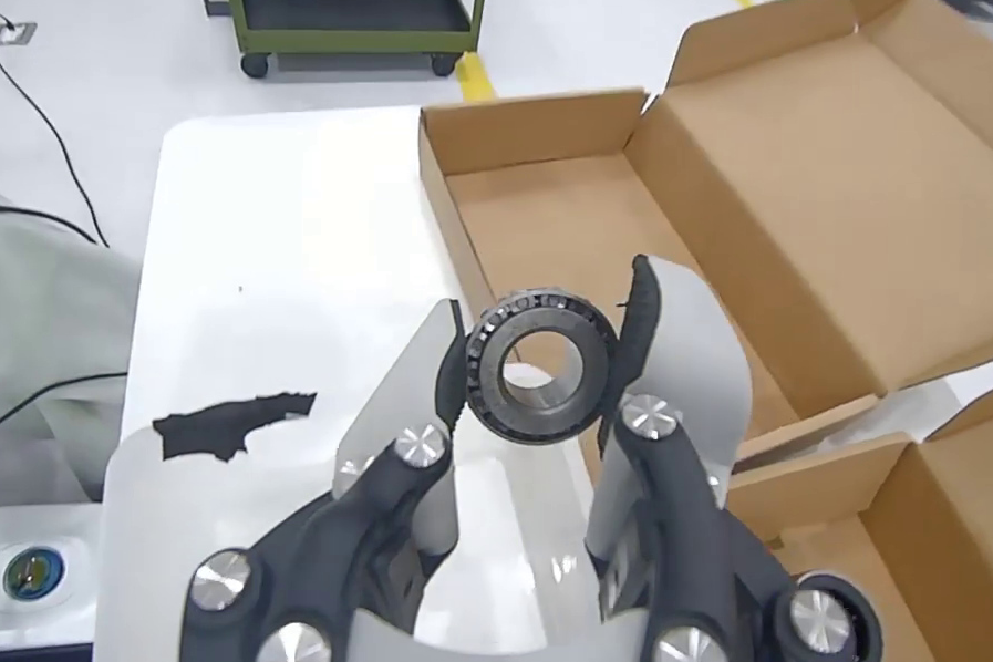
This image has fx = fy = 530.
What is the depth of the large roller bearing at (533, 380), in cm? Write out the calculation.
Actual size ≈ 3.8 cm
Edge pixels: (520, 442), (553, 289)
Apparent size = √((553 − 520)² + (442 − 289)²) = 157 px
Depth = focal length × actual size ÷ apparent size = 530 × 3.8 ÷ 157 = 12.8 cm
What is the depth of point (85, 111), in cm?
120.2
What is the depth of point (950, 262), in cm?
35.3
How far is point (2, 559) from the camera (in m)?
0.43
